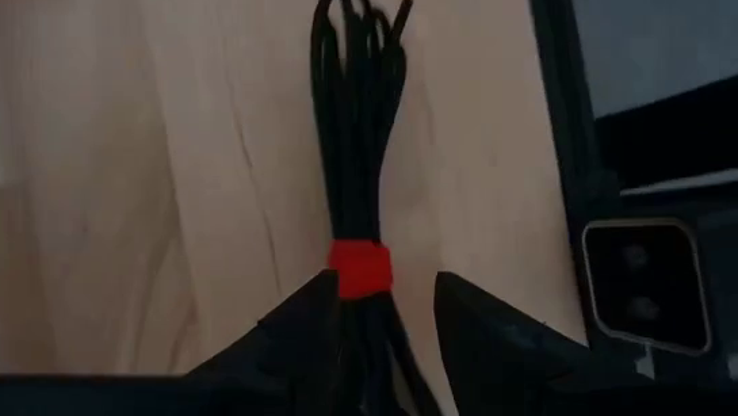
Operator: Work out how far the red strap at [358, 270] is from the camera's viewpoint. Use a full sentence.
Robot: The estimated depth of the red strap at [358, 270] from the camera is 5.6 inches.
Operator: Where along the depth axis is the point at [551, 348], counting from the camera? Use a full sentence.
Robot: The distance between the lens and the point at [551, 348] is 2.7 inches.
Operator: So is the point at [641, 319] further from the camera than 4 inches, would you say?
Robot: yep
